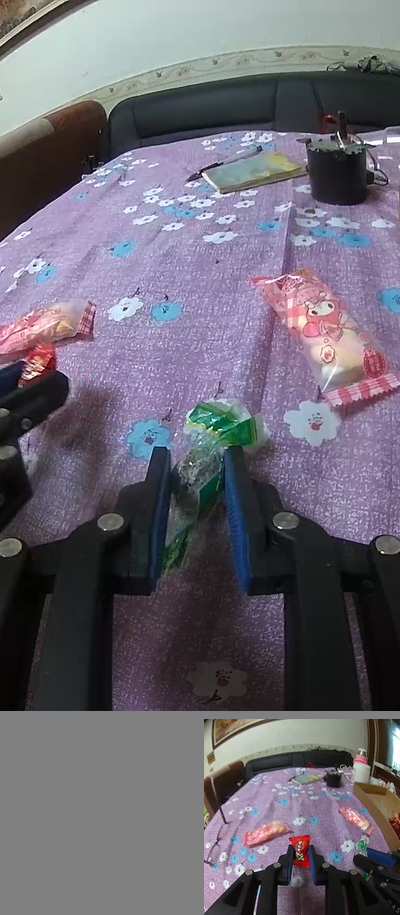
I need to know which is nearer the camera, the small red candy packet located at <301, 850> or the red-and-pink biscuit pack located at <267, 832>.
the small red candy packet
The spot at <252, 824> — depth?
approx. 0.195 m
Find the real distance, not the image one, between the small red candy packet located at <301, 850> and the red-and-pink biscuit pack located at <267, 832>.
approx. 0.080 m
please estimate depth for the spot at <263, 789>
approx. 0.334 m
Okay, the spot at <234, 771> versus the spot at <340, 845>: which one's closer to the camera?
the spot at <340, 845>
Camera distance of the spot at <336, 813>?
approx. 0.209 m
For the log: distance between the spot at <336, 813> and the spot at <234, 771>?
approx. 1.600 m
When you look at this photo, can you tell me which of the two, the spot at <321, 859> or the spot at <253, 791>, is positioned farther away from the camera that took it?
the spot at <253, 791>
